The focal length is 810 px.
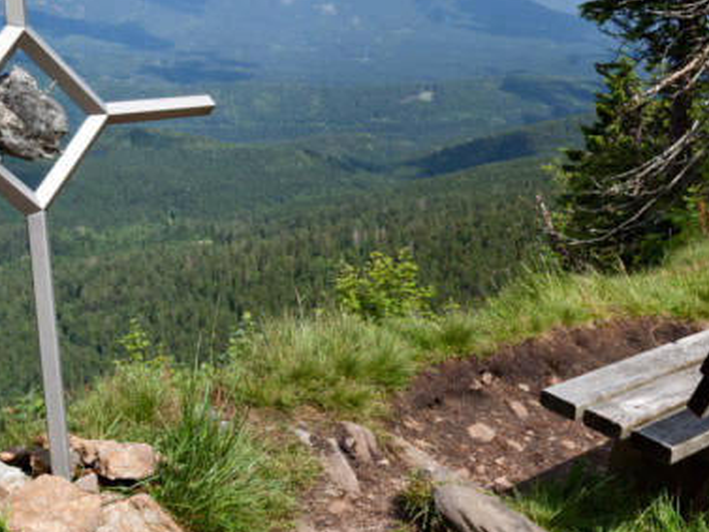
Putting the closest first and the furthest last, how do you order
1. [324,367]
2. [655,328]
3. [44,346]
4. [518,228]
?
[44,346], [324,367], [655,328], [518,228]

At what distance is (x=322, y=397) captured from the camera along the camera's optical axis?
395 centimetres

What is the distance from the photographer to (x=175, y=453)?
2.97 m

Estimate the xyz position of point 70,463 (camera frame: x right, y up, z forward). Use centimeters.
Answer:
(-97, -67, 288)

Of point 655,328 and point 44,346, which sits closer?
point 44,346

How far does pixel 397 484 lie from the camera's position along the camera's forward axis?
3.43 metres

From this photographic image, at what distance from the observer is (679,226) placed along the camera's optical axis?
29.3 ft

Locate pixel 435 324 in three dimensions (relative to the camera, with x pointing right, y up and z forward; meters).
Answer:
(0.49, -0.34, 4.82)

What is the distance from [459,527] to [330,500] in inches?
24.1

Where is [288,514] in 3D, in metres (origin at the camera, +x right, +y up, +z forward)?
(-0.24, -0.92, 3.10)

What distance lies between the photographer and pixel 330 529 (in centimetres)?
308

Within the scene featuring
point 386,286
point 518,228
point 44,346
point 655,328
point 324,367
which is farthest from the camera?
point 518,228

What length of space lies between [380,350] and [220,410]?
3.72ft

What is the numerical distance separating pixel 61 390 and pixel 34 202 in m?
0.63

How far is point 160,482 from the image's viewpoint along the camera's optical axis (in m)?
2.96

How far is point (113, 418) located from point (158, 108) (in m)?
1.31

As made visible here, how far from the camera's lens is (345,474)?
3407 mm

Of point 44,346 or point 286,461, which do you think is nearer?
point 44,346

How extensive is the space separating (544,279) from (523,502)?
2566mm

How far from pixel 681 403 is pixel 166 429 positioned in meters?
1.90

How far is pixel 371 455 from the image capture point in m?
3.60

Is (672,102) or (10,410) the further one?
(672,102)

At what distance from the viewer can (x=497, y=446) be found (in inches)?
156
